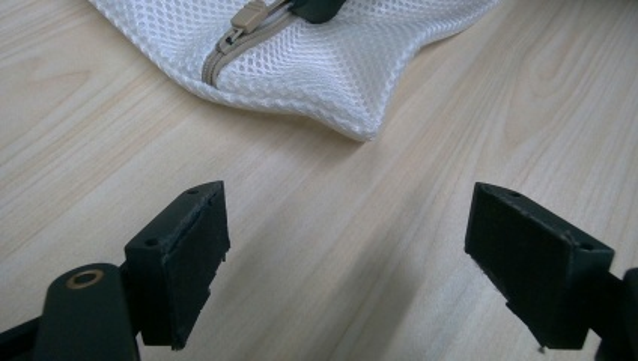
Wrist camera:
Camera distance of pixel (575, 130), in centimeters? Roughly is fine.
16 centimeters

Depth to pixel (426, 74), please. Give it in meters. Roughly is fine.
0.16 meters

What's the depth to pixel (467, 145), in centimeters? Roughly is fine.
15 centimeters

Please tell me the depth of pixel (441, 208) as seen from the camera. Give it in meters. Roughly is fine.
0.13 meters

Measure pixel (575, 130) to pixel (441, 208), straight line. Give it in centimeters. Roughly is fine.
9 centimeters

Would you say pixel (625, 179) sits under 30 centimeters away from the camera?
yes

